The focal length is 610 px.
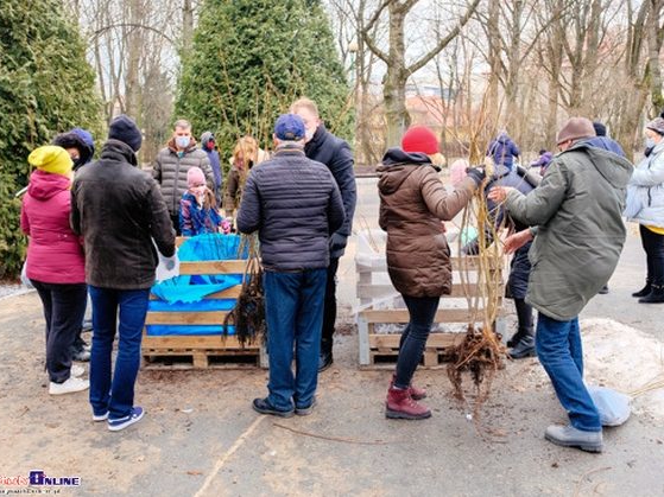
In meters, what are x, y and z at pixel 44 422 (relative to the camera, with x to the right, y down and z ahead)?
(-1.83, 1.11, 3.83)

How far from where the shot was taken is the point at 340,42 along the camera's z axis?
35009 mm

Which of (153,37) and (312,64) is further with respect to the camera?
(153,37)

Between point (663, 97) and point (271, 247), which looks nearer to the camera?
point (271, 247)

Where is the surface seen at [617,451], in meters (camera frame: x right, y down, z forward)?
(1.60, 1.14, 3.42)

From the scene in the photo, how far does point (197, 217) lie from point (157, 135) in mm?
25841

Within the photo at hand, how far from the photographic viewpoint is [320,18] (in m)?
11.3

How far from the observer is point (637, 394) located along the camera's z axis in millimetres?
4030

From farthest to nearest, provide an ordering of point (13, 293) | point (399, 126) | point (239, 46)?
point (399, 126) > point (239, 46) > point (13, 293)

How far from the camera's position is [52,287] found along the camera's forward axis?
13.1 ft

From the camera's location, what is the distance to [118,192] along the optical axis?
11.2 feet

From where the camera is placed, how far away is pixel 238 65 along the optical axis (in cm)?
1035

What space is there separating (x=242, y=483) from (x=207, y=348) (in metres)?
1.59

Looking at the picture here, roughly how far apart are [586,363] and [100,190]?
361 centimetres

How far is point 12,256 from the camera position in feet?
24.9

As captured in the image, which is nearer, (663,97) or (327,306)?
(327,306)

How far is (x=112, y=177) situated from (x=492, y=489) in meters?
2.64

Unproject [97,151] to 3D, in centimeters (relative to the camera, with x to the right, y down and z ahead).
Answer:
(-311, -130, 803)

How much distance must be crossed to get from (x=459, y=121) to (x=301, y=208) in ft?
3.88

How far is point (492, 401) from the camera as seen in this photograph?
4096 mm

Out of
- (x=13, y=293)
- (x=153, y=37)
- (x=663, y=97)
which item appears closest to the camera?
(x=13, y=293)

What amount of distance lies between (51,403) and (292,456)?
1844mm

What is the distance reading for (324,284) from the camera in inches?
151
